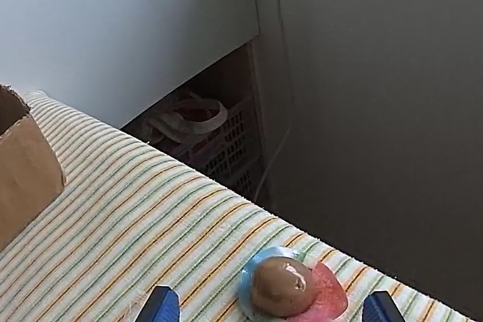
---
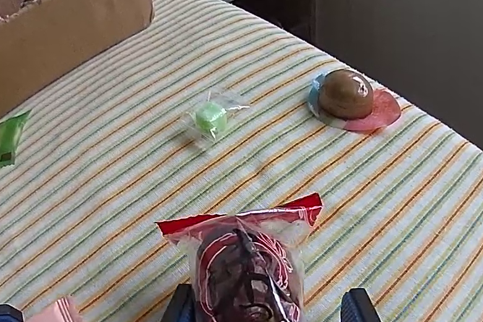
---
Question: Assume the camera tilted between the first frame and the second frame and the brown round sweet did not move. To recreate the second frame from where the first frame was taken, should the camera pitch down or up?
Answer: Down.

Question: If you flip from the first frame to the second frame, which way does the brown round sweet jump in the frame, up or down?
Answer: Up.

